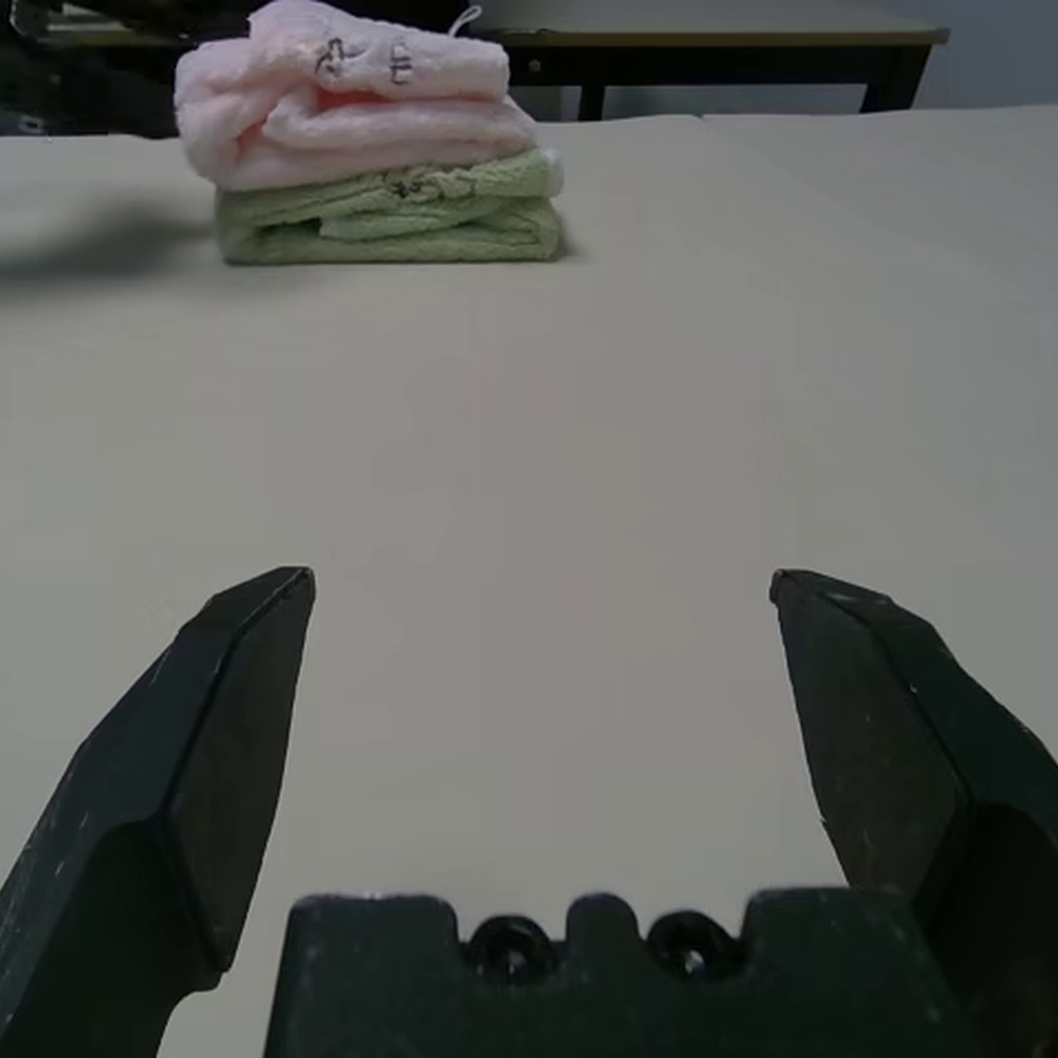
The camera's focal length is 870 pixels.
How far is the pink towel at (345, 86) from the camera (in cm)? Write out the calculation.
Physical size ≈ 16.0 cm
Edges: (178, 105), (506, 68)
Size in the image = √((506 − 178)² + (105 − 68)²) = 330 px
Distance = focal length × physical size ÷ size in the image = 870 × 16.0 ÷ 330 = 42.2 cm
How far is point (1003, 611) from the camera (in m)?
0.26
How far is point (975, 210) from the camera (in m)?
0.59
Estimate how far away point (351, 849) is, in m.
0.18
